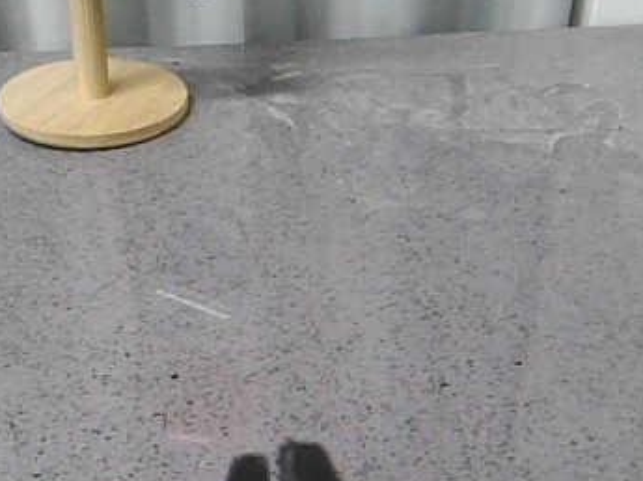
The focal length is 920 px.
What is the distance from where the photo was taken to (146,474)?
33.8 cm

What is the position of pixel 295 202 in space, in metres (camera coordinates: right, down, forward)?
(-0.015, -0.022, 0.520)

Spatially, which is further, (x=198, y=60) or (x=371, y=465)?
(x=198, y=60)

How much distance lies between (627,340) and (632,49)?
1.258 ft

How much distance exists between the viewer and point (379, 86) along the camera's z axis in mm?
667

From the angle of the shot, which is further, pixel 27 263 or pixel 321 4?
pixel 321 4

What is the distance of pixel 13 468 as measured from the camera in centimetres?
33.9

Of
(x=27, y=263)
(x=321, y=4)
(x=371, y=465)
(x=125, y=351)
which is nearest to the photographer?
(x=371, y=465)

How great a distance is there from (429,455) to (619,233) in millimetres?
203

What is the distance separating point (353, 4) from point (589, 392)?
0.476 m

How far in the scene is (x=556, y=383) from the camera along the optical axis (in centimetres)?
38.8

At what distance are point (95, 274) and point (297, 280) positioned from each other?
3.97 inches

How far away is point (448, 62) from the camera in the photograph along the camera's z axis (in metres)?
0.708

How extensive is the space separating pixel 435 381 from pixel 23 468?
0.556 feet

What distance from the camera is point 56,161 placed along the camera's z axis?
0.561 metres

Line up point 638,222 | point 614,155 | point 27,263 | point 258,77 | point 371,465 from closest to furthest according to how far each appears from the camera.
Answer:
point 371,465, point 27,263, point 638,222, point 614,155, point 258,77

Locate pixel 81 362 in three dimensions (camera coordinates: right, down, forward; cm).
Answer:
(-10.5, 5.3, 39.4)

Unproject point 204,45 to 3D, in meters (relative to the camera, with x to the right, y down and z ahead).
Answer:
(-0.094, -0.156, 0.737)

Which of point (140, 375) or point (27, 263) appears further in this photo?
point (27, 263)

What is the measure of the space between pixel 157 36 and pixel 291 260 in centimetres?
35.8

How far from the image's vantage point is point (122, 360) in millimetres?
395

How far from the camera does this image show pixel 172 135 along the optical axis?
59.4cm

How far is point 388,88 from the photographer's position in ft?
2.179
